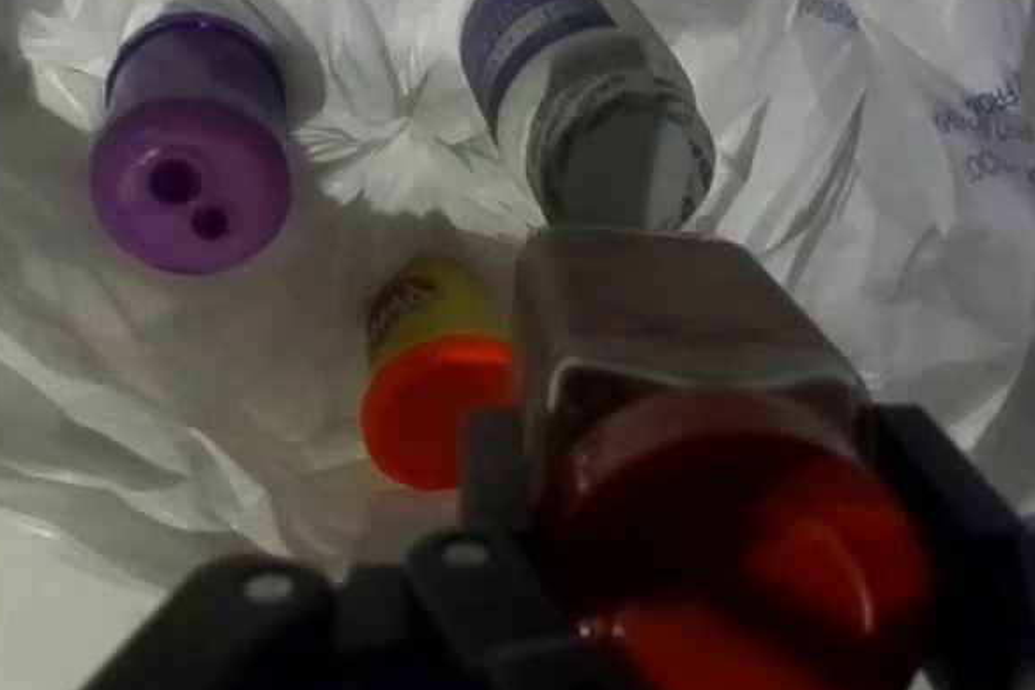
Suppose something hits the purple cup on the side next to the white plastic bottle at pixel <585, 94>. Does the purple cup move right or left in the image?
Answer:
left
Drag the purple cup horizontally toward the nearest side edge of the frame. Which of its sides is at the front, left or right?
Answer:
left
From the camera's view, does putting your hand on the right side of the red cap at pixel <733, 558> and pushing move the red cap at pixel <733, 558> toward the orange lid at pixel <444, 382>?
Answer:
yes
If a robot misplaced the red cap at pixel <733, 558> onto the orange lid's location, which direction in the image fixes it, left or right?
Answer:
right
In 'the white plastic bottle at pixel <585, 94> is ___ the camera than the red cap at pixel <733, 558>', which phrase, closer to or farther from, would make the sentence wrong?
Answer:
closer to
